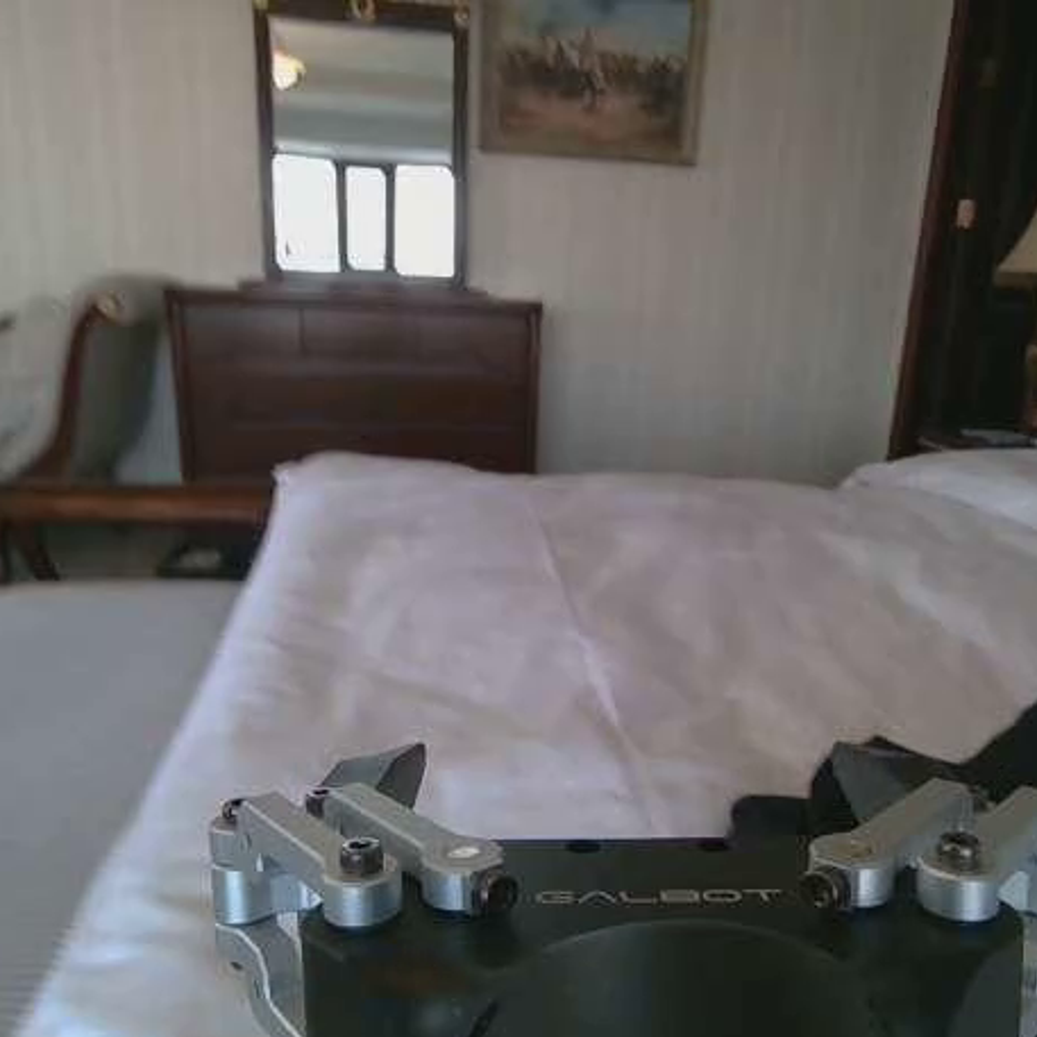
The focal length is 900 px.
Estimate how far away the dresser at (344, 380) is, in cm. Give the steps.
Physical size ≈ 110.4 cm
Edges: (175, 385), (536, 375)
Apparent size = sqrt((536 - 175)^2 + (385 - 375)^2) = 361 px
Depth = focal length * physical size / apparent size = 900 * 110.4 / 361 = 275.2 cm
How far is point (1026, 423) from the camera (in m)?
2.528
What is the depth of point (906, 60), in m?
3.296
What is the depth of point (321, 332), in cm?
274.1
